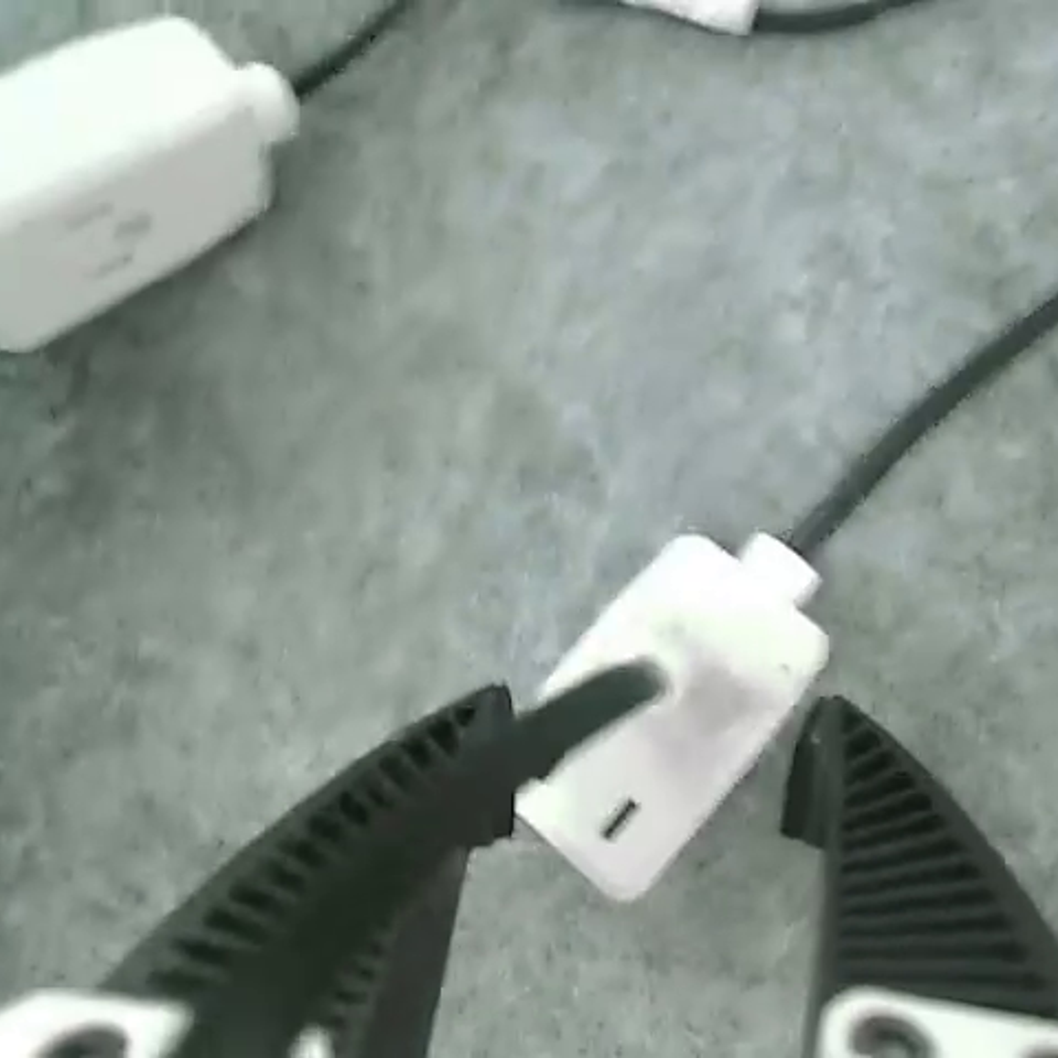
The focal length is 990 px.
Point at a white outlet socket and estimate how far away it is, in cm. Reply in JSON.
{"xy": [675, 702], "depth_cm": 14.6}
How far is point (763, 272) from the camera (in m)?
0.17
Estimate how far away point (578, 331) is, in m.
0.17
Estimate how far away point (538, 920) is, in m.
0.16
